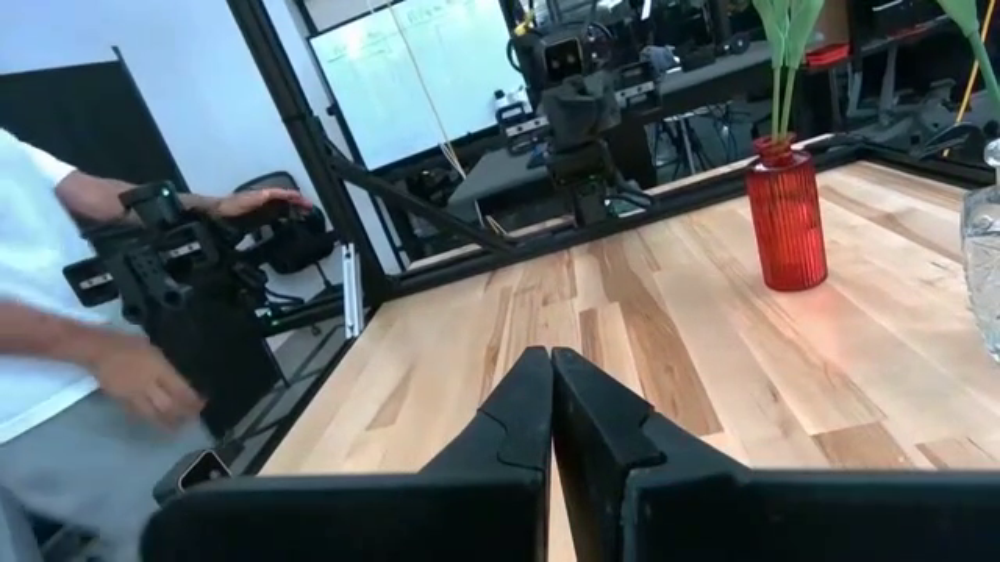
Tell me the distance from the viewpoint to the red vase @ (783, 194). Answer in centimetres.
Roughly 42.1 centimetres from the viewpoint.
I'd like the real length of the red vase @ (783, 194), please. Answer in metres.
0.130 metres.
